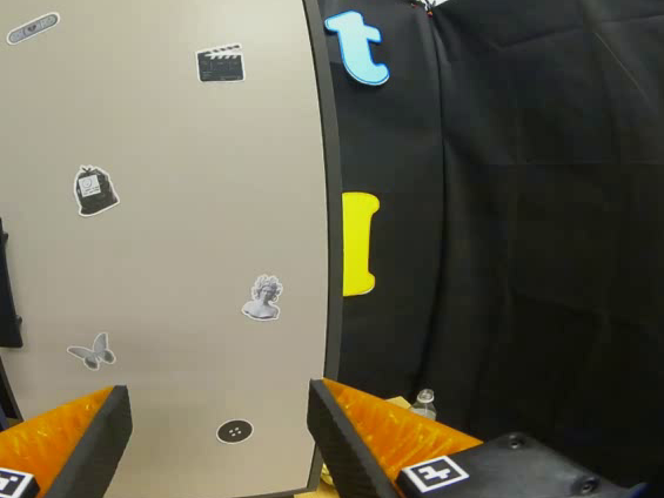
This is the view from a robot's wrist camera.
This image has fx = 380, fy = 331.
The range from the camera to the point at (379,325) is 104.1 centimetres.
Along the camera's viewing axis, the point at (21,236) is 24.4 centimetres out.
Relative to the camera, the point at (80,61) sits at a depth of 23.9 centimetres.
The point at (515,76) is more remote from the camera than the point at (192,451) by 49.3 centimetres.
